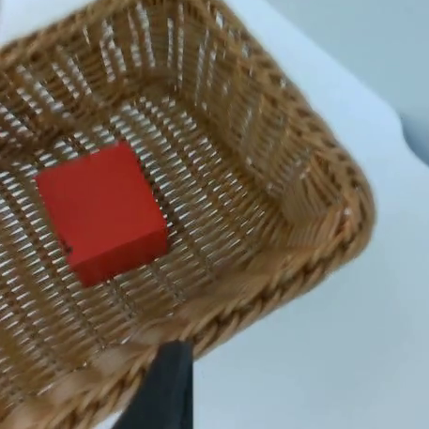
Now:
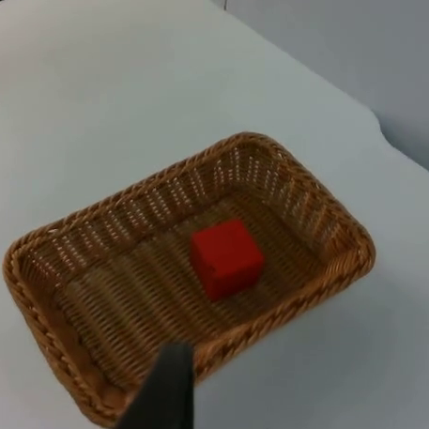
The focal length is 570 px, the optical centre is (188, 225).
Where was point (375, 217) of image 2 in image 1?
[390, 240]
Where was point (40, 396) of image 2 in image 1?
out of view
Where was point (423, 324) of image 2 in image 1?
out of view
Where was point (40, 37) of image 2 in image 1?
[32, 9]
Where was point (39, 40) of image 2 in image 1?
[31, 14]
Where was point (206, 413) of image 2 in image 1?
out of view
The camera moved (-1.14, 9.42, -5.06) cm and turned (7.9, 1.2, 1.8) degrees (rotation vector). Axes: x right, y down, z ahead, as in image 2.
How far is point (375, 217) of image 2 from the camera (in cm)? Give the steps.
Same point in image 1: (390, 240)
Lens distortion: small
Without the rotation = (390, 240) rotated by (-7.9, -1.2, -1.8) degrees = (381, 313)
Shift in y = 313 − 217 = 96 px
Pixels from centre = 313 − 225 = 88 px
Depth = (focal length × move down − pixels from centre × move ahead) ÷ shift = (570 × 9.42 − 88 × (-5.06)) ÷ 96 = (5369.4 − (-445.28)) ÷ 96 = 5814.68 ÷ 96 = 60.6 cm
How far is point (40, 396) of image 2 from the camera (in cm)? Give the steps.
Same point in image 1: out of view, so can't triangulate
Depth ≈ 48.5 cm
